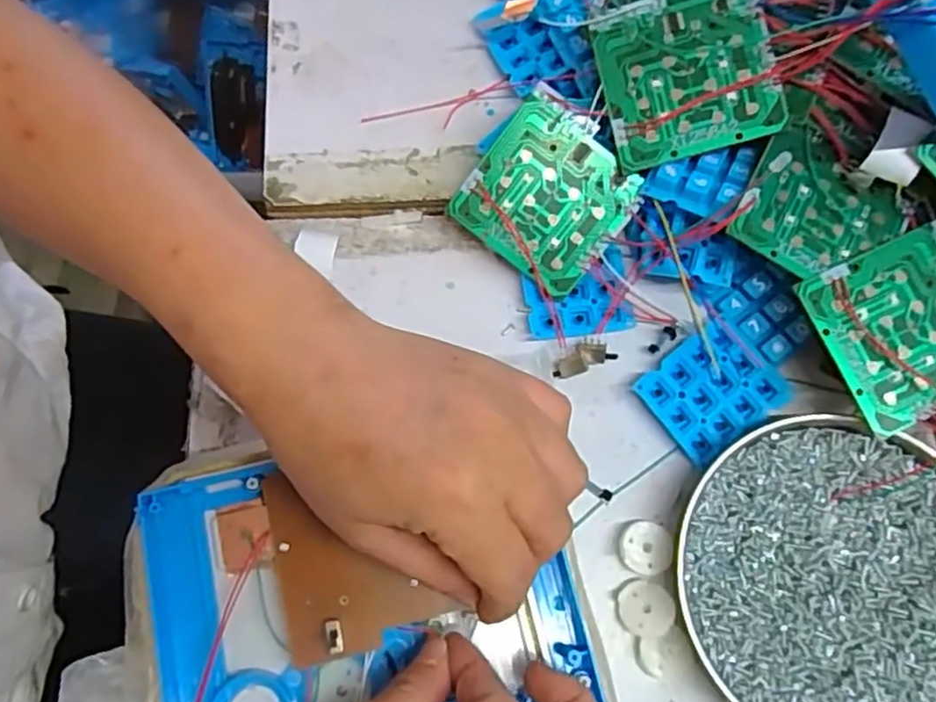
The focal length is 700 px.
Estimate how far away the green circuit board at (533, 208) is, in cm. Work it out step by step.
Edges: (594, 123), (491, 251)
Real size ≈ 7.9 cm
Size in pixels = √((594 - 491)² + (251 - 123)²) = 164 px
Depth = focal length × real size / size in pixels = 700 × 7.9 / 164 = 33.7 cm
